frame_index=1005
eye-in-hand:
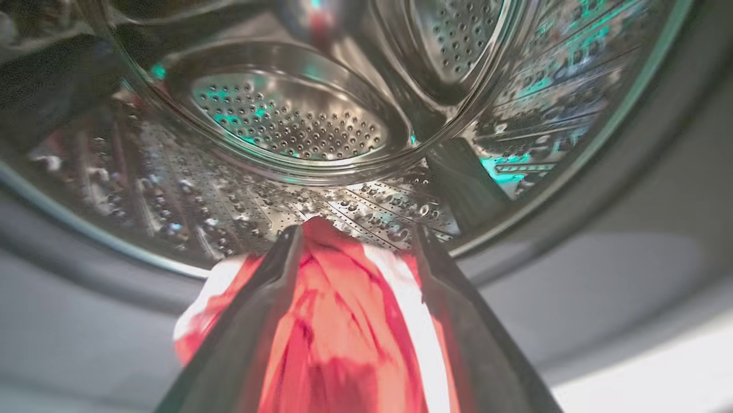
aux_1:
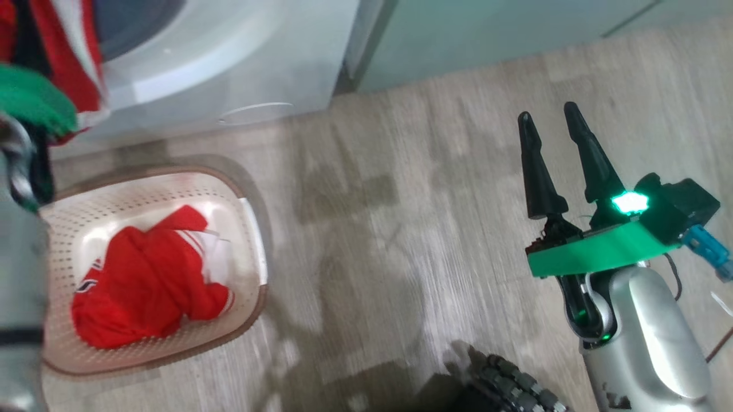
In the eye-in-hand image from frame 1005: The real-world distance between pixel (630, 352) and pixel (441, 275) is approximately 0.15 meters.
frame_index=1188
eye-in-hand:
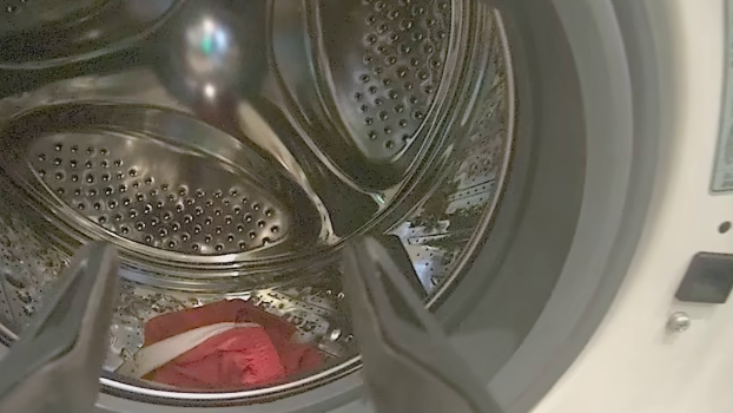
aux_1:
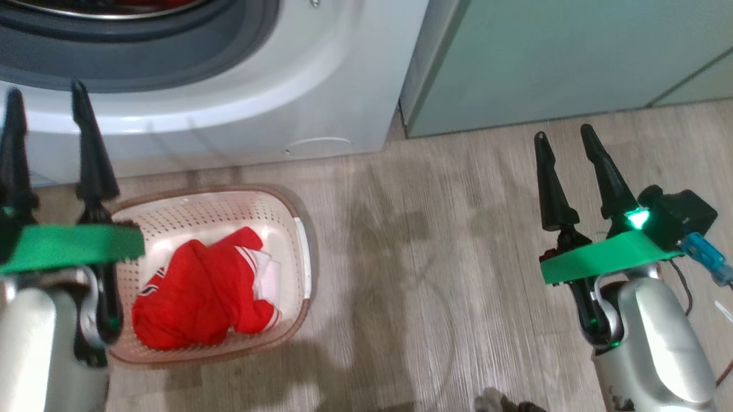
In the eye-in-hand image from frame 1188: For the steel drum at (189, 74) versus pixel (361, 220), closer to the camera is the steel drum at (189, 74).
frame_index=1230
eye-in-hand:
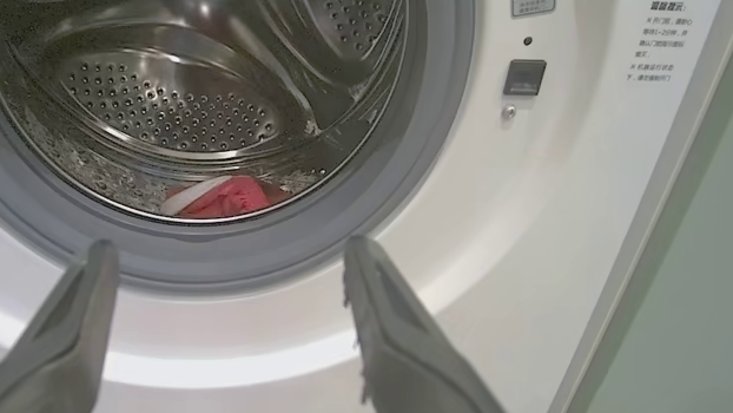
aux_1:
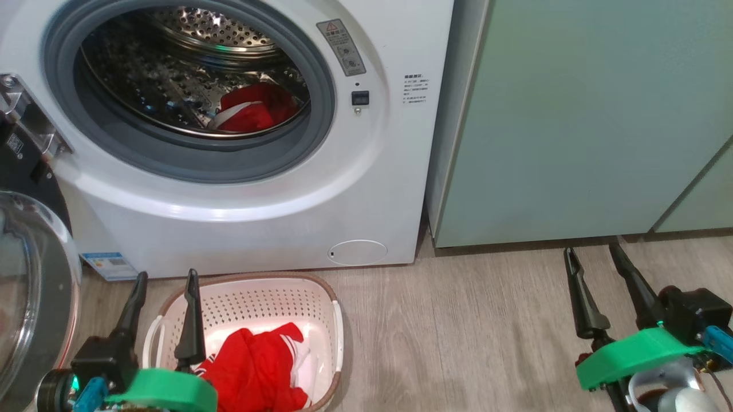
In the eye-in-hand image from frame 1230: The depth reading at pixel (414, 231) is 0.44 meters.
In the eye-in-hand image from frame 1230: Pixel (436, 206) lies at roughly 0.43 meters from the camera.
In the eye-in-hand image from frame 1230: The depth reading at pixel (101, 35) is 0.67 meters.
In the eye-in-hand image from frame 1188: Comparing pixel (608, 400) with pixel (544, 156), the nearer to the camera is pixel (544, 156).
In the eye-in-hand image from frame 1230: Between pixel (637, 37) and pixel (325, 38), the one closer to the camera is pixel (637, 37).
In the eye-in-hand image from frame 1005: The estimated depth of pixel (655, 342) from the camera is 0.14 meters.
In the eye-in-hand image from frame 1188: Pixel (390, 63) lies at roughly 0.58 meters from the camera.
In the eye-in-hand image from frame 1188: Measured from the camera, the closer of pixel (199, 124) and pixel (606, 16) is pixel (606, 16).
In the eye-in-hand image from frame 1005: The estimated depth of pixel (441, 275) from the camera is 0.08 meters.
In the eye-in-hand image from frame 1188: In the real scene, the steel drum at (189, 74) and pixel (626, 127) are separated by 0.45 meters, point to point.
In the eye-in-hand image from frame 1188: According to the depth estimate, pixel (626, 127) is 0.22 meters from the camera.
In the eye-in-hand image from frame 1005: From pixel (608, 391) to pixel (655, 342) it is 0.05 meters.
